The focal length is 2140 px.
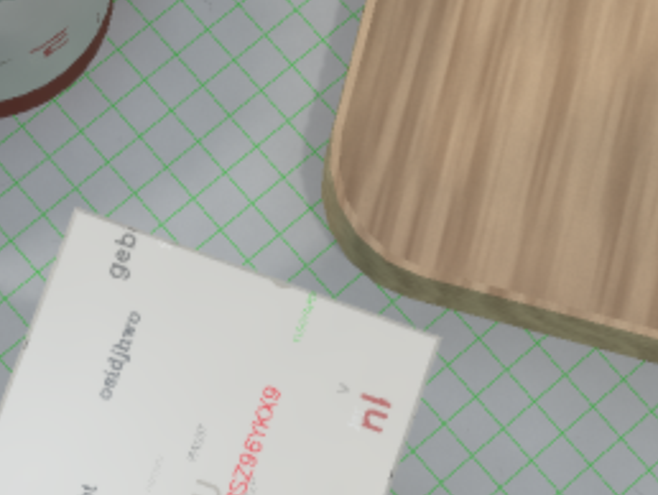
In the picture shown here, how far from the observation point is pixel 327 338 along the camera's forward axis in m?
0.346

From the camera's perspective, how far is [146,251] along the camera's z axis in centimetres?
34.7

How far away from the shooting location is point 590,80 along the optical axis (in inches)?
21.13

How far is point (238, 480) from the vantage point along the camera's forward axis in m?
0.340

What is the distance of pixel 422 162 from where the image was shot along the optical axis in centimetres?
52.9

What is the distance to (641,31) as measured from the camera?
541mm
